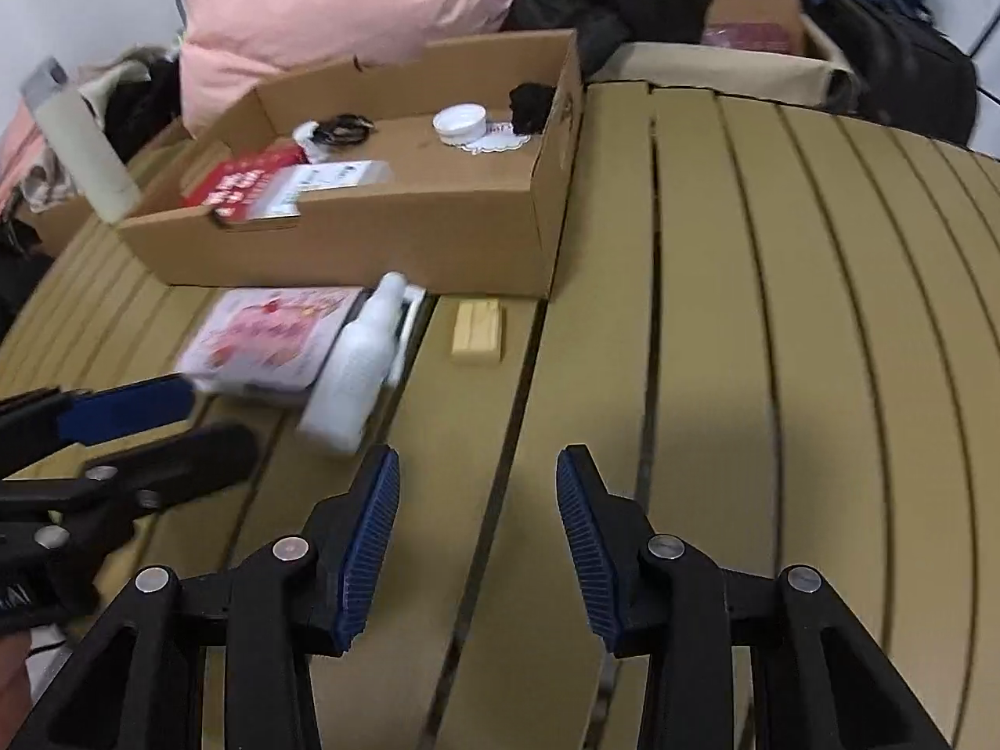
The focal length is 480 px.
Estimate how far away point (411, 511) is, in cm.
18.8
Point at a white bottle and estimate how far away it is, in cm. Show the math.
Pixel: (361, 365)
Edges: (333, 347), (390, 372)
Size in pixels = √((390 − 333)² + (372 − 347)²) = 62 px
Physical size ≈ 2.9 cm
Depth = focal length × physical size ÷ size in pixels = 480 × 2.9 ÷ 62 = 22.5 cm
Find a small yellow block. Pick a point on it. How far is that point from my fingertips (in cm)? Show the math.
Where the fingertips would meet: at (482, 464), depth ≈ 12.9 cm
Small yellow block: at (478, 329), depth ≈ 22.2 cm
Ahead = object depth − fingertip depth = 22.2 − 12.9 = 9.3 cm
Right of the fingertips ≈ -0.1 cm
Down from the fingertips ≈ -3.7 cm
Total distance = √(ahead² + right² + down²) = √(9.3² + (-0.1)² + (-3.7)²) = 10.0 cm
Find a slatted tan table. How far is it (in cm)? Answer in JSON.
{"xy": [799, 309], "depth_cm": 20.5}
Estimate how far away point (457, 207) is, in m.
0.200
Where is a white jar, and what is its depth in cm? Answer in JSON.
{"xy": [460, 121], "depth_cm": 33.2}
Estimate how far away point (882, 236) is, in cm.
21.9
